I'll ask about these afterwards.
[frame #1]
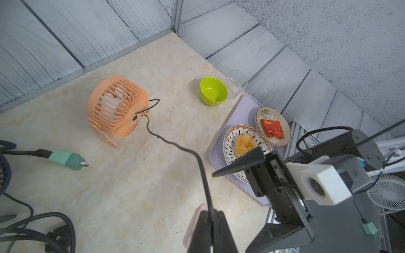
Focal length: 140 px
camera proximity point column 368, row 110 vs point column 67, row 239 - Point column 67, row 239
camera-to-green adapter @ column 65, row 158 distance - 290 millimeters
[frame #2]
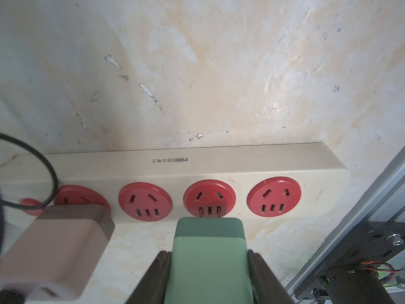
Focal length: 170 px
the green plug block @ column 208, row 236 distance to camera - 83 millimeters
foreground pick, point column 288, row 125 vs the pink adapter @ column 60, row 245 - The pink adapter @ column 60, row 245
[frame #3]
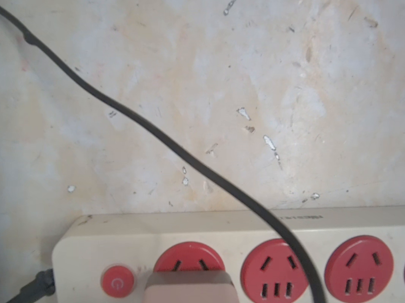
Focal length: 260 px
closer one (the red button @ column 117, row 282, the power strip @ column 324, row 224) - The red button
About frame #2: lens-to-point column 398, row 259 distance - 204 millimeters
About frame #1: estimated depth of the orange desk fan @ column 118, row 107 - 292 millimeters
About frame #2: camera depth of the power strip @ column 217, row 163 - 112 millimeters
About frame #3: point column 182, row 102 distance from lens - 131 millimeters
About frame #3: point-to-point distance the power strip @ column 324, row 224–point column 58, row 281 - 131 millimeters
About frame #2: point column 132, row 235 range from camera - 188 millimeters
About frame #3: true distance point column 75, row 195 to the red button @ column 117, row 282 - 47 millimeters
